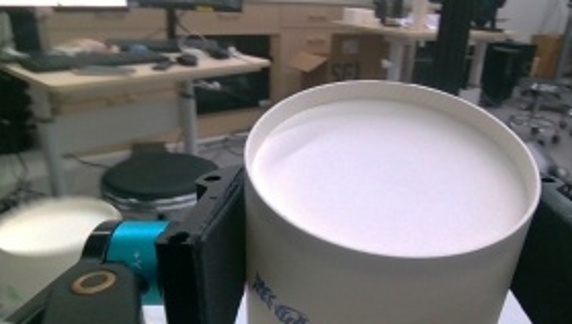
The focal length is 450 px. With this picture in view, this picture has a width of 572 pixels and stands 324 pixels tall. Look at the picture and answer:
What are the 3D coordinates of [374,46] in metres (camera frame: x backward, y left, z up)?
(-2.783, -0.555, 0.720)

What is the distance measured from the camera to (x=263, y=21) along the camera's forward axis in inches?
114.02

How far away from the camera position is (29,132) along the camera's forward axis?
2.557 meters

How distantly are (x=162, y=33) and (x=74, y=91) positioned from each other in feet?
4.316

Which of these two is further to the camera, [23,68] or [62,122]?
[62,122]

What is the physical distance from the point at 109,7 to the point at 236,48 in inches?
48.47

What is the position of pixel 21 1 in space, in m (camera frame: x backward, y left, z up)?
(-1.506, 0.813, 0.495)

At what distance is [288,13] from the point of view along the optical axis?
2967mm

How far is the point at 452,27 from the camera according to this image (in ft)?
4.528

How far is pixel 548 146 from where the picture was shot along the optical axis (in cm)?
290.5

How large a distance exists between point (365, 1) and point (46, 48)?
2280 millimetres

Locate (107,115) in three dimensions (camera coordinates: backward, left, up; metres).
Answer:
(-1.859, 0.698, 0.179)

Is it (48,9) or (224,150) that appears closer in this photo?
(48,9)

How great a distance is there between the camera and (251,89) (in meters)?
3.007

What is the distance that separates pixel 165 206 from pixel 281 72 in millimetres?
2051

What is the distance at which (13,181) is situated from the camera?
219.8cm

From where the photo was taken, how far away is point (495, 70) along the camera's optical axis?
4083mm

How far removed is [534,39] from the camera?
4759 millimetres

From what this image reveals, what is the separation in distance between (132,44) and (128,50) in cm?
11.7

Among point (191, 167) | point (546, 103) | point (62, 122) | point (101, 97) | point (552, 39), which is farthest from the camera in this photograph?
point (552, 39)

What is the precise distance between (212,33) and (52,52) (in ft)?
4.139

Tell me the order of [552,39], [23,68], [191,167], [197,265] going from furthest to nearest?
[552,39]
[23,68]
[191,167]
[197,265]

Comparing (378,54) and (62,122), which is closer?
(62,122)
